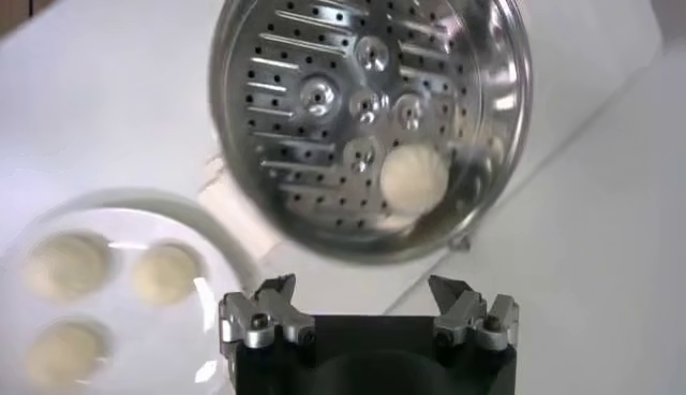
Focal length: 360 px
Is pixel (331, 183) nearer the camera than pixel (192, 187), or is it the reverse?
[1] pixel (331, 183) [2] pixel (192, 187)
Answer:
1
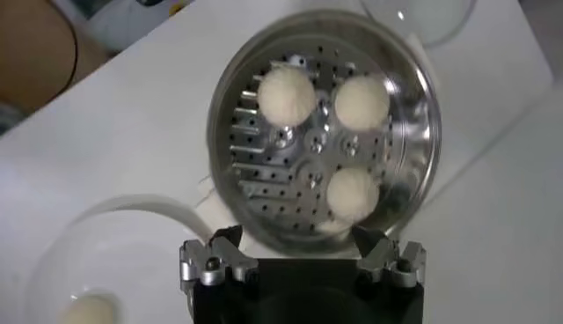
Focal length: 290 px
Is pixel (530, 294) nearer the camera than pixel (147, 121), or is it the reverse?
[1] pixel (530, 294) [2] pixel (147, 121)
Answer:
2
